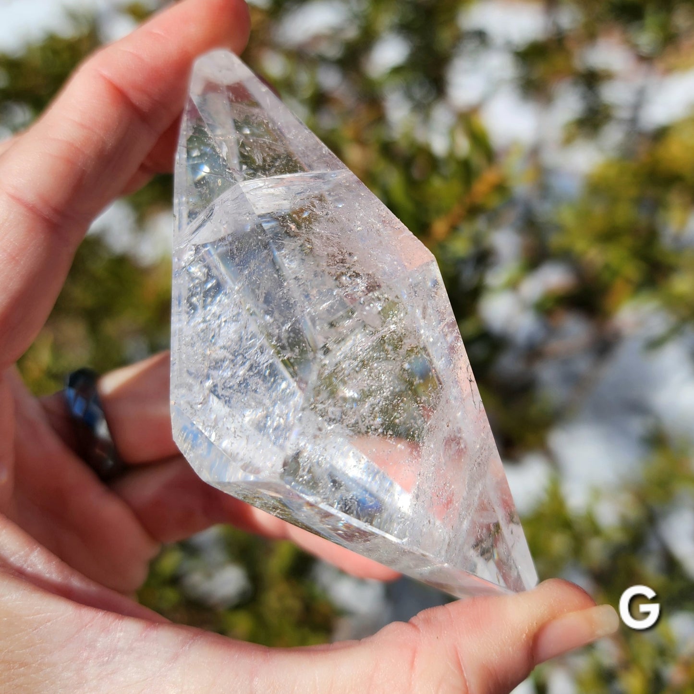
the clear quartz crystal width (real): 5cm
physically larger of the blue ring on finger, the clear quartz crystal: The clear quartz crystal
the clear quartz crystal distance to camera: 14cm
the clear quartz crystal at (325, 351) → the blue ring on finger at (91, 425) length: 7cm
